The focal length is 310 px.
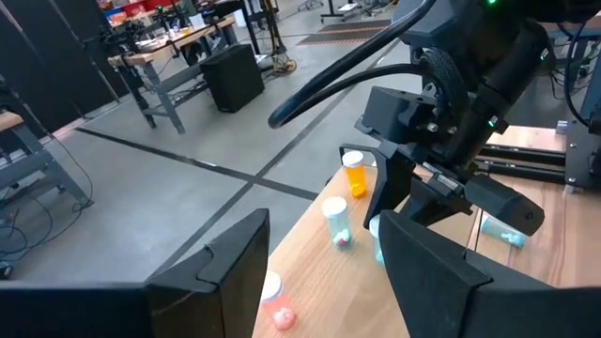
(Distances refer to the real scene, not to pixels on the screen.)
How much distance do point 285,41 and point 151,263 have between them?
453.8 centimetres

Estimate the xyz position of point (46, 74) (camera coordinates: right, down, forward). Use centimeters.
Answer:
(-331.9, -125.6, 390.1)

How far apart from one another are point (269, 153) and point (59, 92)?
3494 mm

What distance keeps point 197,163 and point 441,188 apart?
2626 mm

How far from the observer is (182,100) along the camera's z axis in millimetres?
3435

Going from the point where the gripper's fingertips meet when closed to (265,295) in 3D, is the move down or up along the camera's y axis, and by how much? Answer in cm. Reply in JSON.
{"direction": "down", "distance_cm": 8.7}

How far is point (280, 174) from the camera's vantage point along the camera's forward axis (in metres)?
2.259

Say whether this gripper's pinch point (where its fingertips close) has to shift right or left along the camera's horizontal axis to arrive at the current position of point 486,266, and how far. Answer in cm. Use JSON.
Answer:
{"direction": "right", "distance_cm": 3.1}

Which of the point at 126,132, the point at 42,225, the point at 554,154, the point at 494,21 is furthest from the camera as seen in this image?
the point at 126,132

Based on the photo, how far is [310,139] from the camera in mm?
2570

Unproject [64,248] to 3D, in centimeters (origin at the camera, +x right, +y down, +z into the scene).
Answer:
(-167.2, 54.0, 211.3)

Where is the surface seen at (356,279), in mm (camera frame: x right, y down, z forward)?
(56, 112, 314)

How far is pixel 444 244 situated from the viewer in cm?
7.8

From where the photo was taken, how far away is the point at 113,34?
10.648ft

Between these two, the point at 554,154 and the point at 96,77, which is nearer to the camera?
the point at 554,154

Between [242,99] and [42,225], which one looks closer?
[42,225]

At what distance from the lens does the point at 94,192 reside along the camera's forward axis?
8.811ft

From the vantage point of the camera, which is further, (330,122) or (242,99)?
(242,99)

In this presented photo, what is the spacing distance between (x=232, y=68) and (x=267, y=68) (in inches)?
42.56

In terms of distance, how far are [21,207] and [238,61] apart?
8.036 feet

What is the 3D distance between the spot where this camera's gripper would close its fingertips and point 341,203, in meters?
0.217

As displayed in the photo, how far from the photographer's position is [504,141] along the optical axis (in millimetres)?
649

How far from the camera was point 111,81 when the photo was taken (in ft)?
14.745

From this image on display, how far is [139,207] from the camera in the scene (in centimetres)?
232.9

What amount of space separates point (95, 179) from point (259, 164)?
1708 mm

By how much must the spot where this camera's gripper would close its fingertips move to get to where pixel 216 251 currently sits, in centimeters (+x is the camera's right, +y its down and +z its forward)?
(-3.1, 0.0, -3.7)

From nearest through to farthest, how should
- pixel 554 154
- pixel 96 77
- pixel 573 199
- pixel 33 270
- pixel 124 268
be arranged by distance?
pixel 573 199
pixel 554 154
pixel 124 268
pixel 33 270
pixel 96 77
